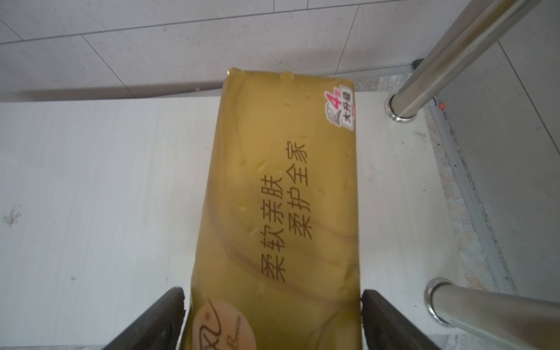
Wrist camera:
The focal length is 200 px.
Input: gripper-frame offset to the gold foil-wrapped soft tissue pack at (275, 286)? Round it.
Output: 0 centimetres right, 2 centimetres up, 1 centimetre back
